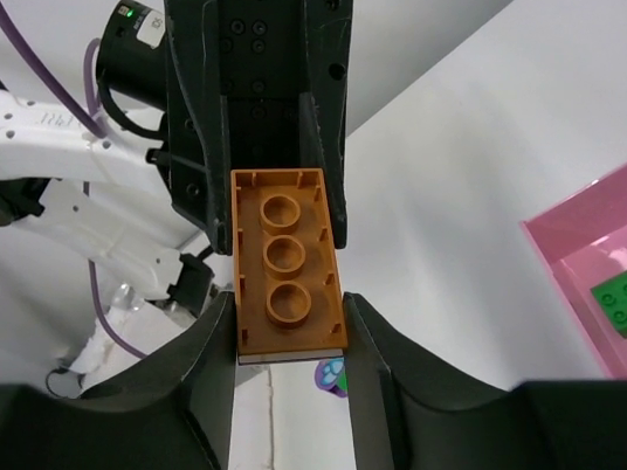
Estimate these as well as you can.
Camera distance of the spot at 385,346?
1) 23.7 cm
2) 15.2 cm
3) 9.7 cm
3) 9.7 cm
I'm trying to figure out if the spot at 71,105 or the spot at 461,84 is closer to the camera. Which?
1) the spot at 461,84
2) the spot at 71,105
2) the spot at 71,105
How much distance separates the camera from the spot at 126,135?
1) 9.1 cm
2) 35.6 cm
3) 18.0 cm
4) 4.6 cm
2) 35.6 cm
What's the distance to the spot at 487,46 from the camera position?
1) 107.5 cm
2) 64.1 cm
2) 64.1 cm
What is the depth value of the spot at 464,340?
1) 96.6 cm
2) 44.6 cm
2) 44.6 cm
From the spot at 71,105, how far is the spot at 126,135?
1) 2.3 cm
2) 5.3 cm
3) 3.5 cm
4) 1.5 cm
2) 5.3 cm
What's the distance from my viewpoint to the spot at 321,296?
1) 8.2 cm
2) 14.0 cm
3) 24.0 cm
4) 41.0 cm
2) 14.0 cm
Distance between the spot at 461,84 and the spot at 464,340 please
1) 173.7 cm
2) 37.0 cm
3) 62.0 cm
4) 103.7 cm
2) 37.0 cm
